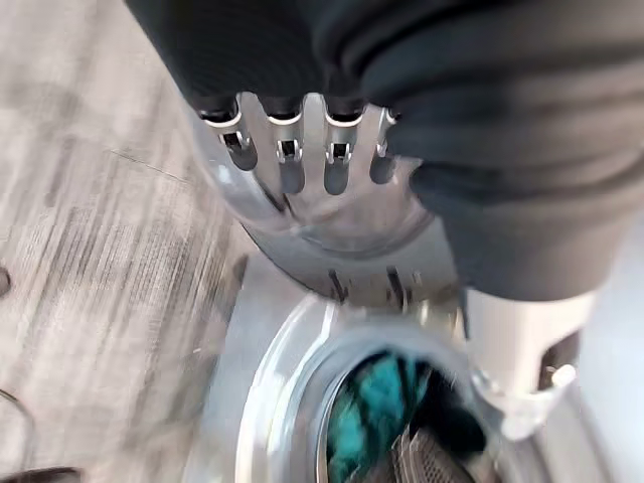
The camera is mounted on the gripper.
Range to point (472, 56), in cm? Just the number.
4.2

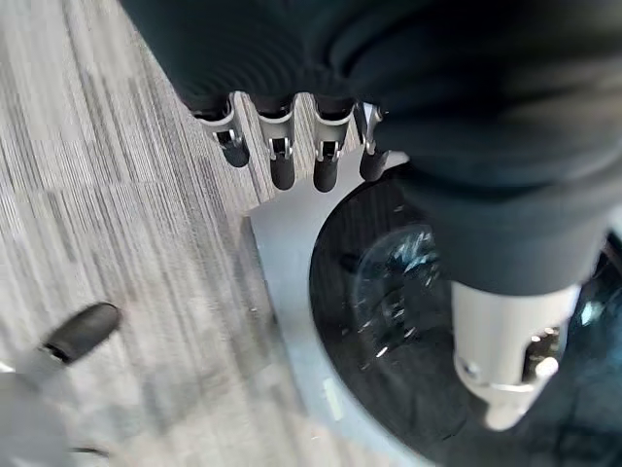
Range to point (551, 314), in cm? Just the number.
7.1

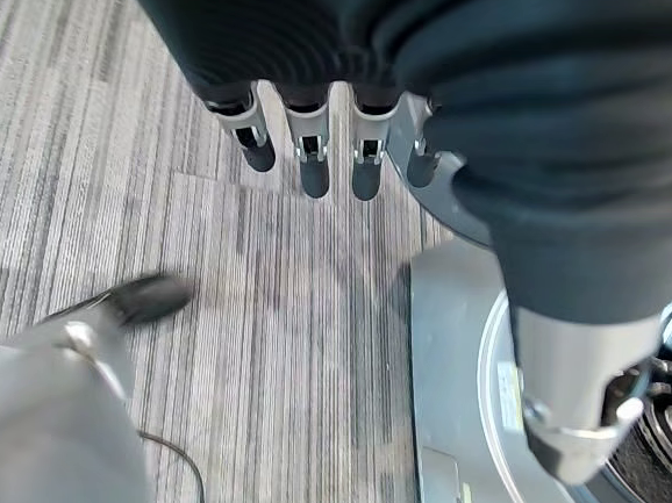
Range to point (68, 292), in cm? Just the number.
51.2

